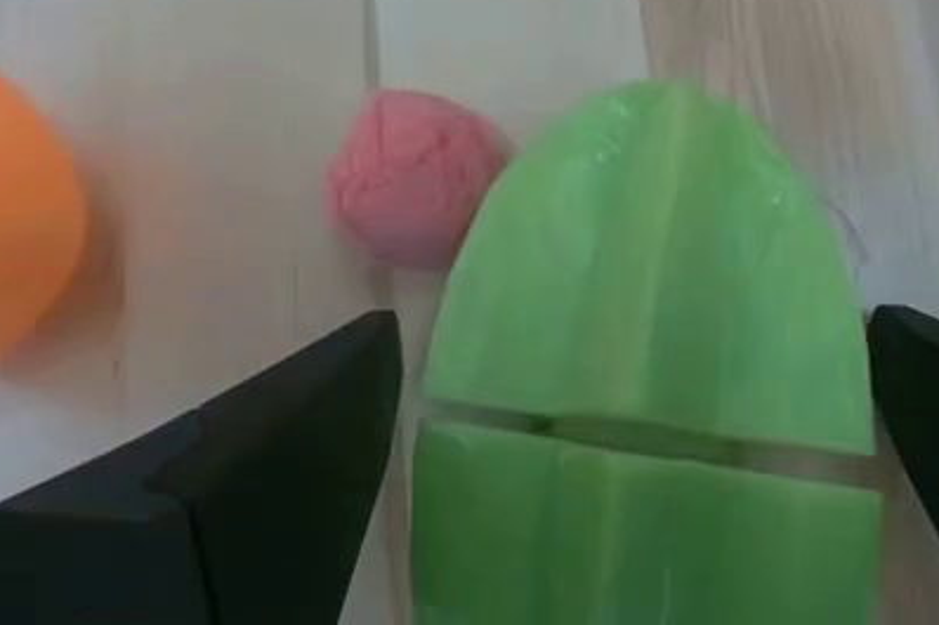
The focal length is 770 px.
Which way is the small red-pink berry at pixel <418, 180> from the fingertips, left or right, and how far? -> Left by 2.9 centimetres.
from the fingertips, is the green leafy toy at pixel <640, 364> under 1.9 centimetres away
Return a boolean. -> False
